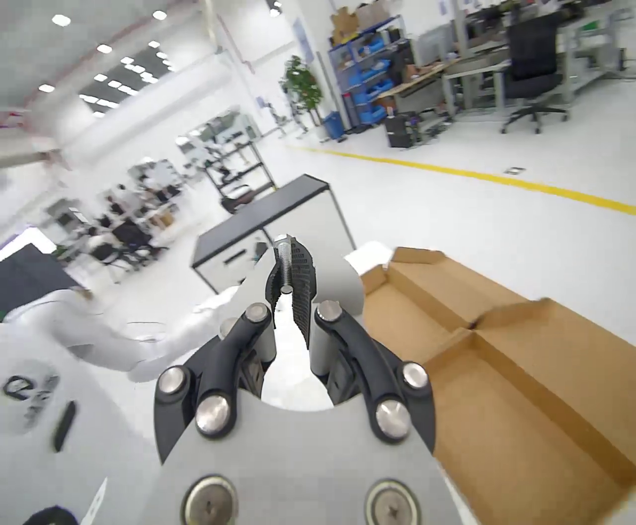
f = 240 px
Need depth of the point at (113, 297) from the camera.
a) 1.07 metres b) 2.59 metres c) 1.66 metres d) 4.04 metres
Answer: d) 4.04 metres
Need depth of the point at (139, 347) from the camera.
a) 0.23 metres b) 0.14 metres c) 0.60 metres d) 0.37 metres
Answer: c) 0.60 metres
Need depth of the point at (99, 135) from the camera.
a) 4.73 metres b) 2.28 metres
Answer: a) 4.73 metres
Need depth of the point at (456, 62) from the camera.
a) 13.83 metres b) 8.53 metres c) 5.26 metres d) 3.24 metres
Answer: d) 3.24 metres
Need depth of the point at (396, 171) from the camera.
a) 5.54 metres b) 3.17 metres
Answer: b) 3.17 metres
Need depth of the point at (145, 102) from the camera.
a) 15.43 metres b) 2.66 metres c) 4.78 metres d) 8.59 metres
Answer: c) 4.78 metres
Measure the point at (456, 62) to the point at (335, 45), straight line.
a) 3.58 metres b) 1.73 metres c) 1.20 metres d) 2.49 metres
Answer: d) 2.49 metres
